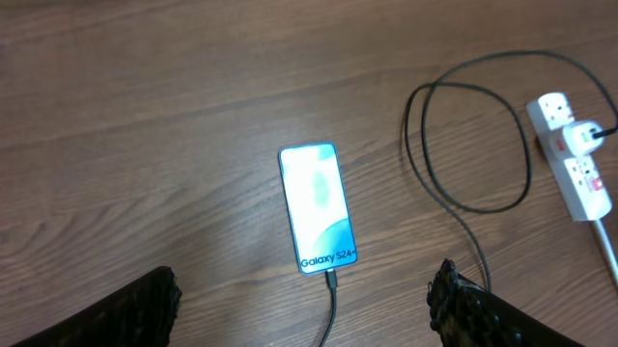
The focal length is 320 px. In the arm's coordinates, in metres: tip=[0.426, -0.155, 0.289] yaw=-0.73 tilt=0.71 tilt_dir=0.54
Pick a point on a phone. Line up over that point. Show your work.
Phone: at (321, 223)
Spot straight below the gripper: (249, 252)
Offset right in the image ≈ 0.086 m
Offset up in the image ≈ 0.036 m
Image right, in the arm's axes = (cos(yaw), sin(yaw)) = (cos(-0.73), sin(-0.73)) = (0.745, -0.667)
Image up, in the arm's axes = (-sin(yaw), cos(yaw)) = (0.667, 0.745)
Move = offset right · image right + offset up · image up = 0.086 · (0.745, -0.667) + 0.036 · (0.667, 0.745) = (0.088, -0.031) m
Goal = tip + move = (0.426, -0.155) + (0.088, -0.031) = (0.514, -0.186) m
Distance to move = √(0.088² + (-0.031)²) = 0.093 m
Lined up to begin with (within 0.02 m)? 0.093 ≥ 0.02, so no
